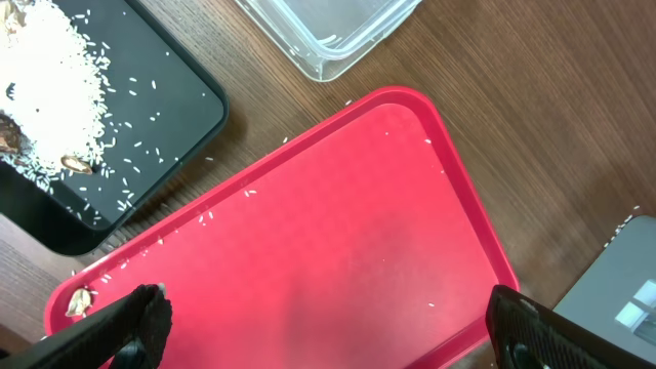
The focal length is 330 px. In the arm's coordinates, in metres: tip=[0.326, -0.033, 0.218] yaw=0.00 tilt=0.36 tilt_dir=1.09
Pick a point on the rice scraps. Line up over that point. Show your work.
Rice scraps: pixel (51, 92)
Going straight down, the gripper lands at: (286, 186)
Gap right in the image: about -0.194 m
Gap up in the image: about 0.082 m
Image right, in the arm's axes = (cos(yaw), sin(yaw)) = (cos(0.00), sin(0.00)) = (1.000, 0.000)
Image up, in the arm's axes = (-sin(yaw), cos(yaw)) = (0.000, 1.000)
Move = gap right * image right + gap up * image up = -0.194 * (1.000, 0.000) + 0.082 * (0.000, 1.000) = (-0.194, 0.082) m
Goal = tip + move = (0.326, -0.033) + (-0.194, 0.082) = (0.132, 0.049) m
Distance to move = sqrt((-0.194)^2 + 0.082^2) = 0.211 m
Lined up to begin with (within 0.02 m)? 0.211 >= 0.02, so no
